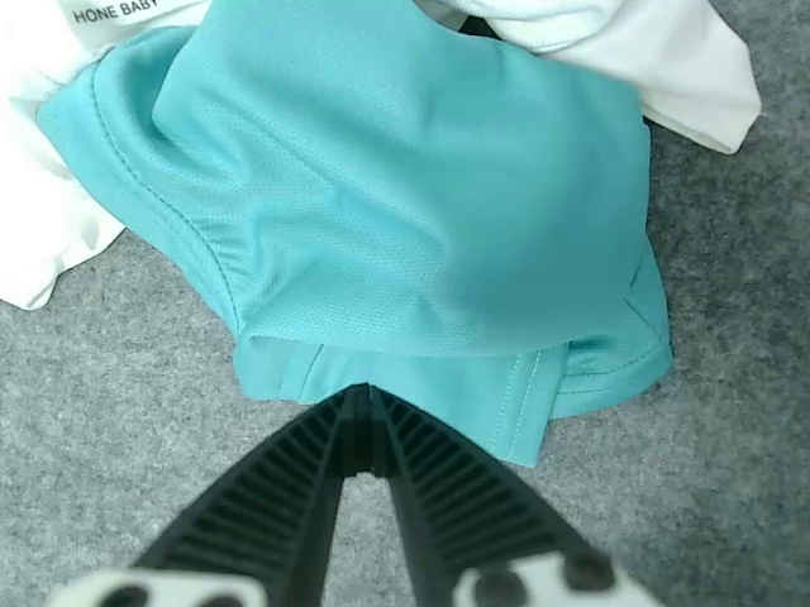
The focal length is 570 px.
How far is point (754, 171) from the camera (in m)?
0.206
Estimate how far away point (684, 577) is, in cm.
22.5
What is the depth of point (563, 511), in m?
0.228
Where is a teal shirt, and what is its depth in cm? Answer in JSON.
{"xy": [406, 204], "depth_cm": 15.6}
